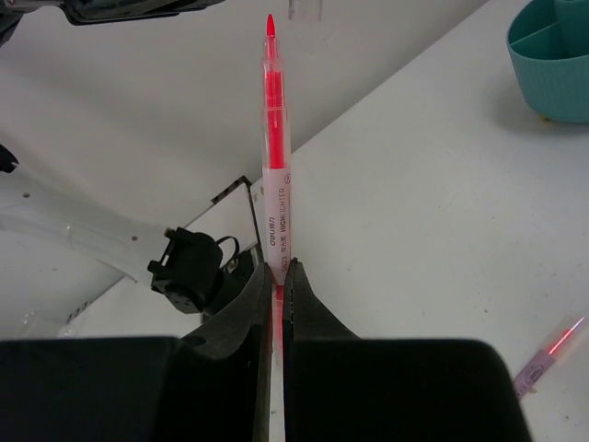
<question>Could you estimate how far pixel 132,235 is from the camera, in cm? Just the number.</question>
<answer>42.0</answer>
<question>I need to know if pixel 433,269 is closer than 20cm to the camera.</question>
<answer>no</answer>
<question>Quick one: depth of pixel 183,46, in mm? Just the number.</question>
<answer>591</answer>
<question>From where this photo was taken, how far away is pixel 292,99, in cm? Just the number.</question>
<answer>67.8</answer>
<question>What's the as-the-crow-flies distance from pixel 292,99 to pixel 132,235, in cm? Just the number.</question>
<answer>39.9</answer>
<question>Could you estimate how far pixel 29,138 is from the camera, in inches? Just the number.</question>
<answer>24.6</answer>
